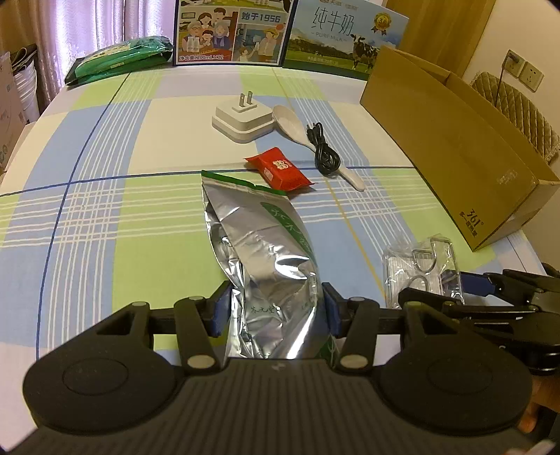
depth of the red snack packet at (280,168)	26 cm
more distant: the green label at (288,224) or pixel (197,27)	pixel (197,27)
pixel (380,58) z distance from camera	36 cm
point-to-point distance the green label at (288,224)–pixel (394,195)	20 cm
pixel (340,282) depth from viewpoint	21 cm
viewer distance to pixel (137,228)	21 cm
